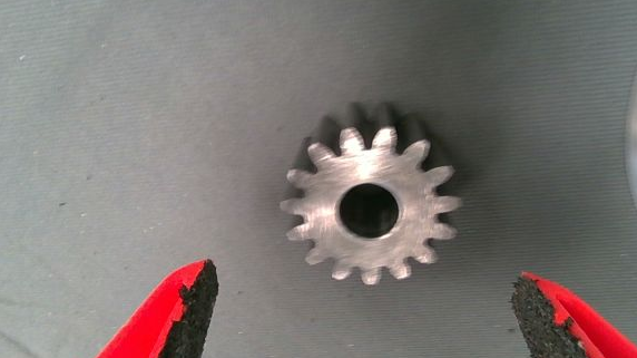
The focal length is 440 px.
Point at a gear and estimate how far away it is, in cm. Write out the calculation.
Location: (379, 179)
Opposite edges: (281, 205), (459, 205)
Apparent size = 459 − 281 = 178 px
Actual size ≈ 4.3 cm
Depth = focal length × actual size ÷ apparent size = 440 × 4.3 ÷ 178 = 10.6 cm
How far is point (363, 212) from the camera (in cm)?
11.3
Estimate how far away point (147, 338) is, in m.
0.070
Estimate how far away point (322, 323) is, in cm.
15.0
